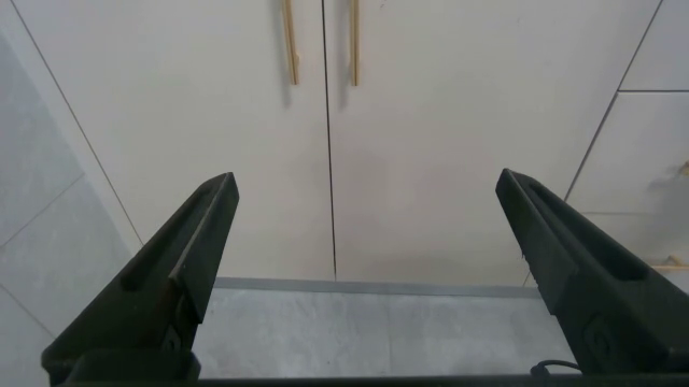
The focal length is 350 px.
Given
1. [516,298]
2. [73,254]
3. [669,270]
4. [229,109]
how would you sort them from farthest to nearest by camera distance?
[516,298] > [669,270] > [73,254] > [229,109]

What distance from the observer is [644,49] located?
1.473 feet

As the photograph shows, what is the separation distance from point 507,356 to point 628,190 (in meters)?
0.408

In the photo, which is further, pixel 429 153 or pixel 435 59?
pixel 429 153

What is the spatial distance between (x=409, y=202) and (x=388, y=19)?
11.92 inches

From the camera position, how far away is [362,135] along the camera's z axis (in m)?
0.547

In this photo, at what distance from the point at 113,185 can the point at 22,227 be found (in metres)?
0.146

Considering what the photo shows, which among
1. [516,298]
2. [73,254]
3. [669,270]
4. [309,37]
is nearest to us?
[309,37]

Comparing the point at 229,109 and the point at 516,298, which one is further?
the point at 516,298

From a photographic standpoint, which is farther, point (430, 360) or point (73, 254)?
point (430, 360)

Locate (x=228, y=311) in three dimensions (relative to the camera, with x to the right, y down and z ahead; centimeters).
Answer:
(-27.4, 27.0, 83.4)

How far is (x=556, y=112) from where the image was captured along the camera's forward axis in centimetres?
50.8

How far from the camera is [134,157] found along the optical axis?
590mm

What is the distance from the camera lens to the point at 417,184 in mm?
600

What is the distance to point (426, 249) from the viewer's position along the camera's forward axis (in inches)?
27.47

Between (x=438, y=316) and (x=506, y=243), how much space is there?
0.833 ft

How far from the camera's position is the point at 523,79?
480 mm

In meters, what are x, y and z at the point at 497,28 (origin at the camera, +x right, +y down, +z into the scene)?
(0.195, -0.215, 0.441)

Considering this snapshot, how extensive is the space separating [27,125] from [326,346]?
66.2 centimetres

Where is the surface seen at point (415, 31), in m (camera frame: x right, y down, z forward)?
(0.091, -0.214, 0.449)

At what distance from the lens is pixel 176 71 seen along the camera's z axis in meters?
0.495

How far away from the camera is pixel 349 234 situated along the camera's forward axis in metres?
0.681

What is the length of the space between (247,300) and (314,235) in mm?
303
